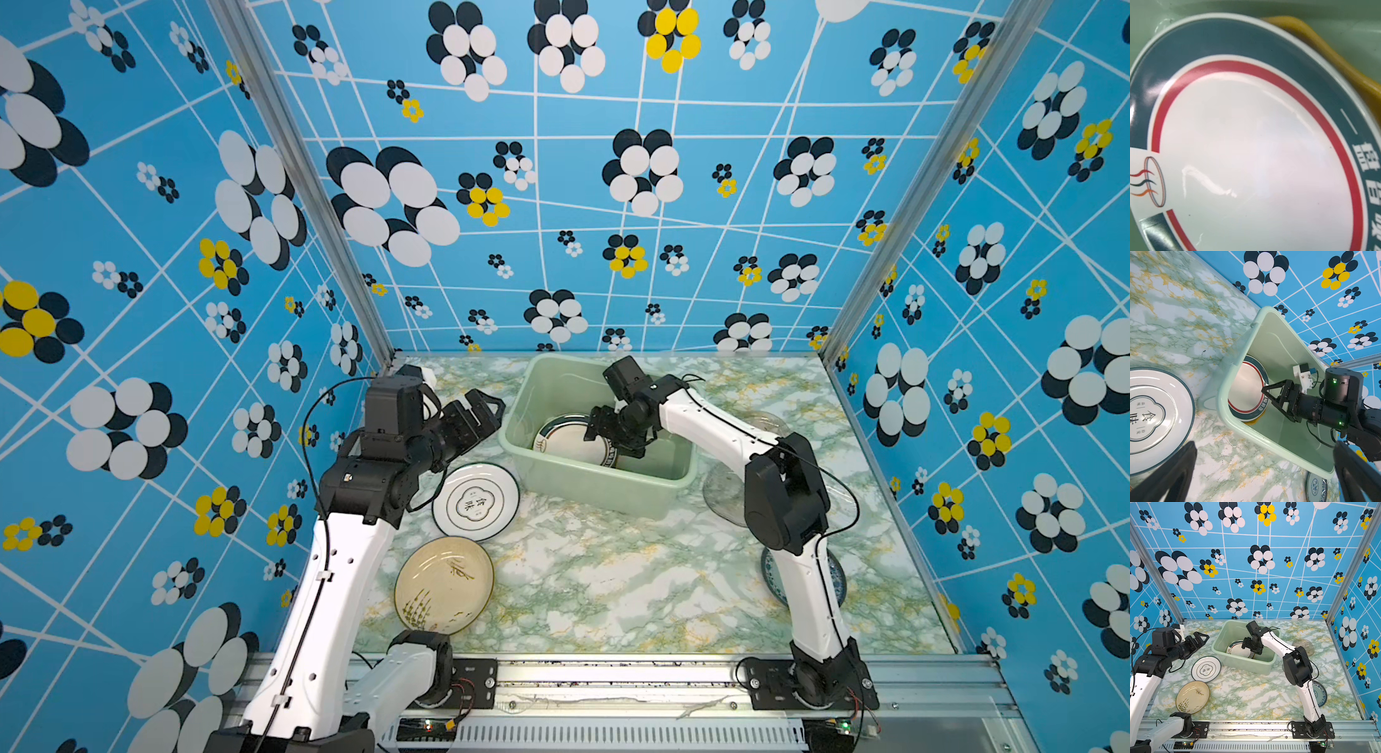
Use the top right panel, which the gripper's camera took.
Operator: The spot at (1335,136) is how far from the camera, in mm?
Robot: 103 mm
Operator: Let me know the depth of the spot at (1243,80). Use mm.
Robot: 125 mm
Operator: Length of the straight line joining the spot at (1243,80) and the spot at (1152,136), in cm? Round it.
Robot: 7 cm
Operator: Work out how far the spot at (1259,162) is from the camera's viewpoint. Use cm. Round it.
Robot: 13 cm
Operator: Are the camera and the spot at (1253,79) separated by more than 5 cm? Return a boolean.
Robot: True
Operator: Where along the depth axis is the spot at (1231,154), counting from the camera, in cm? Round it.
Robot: 14 cm
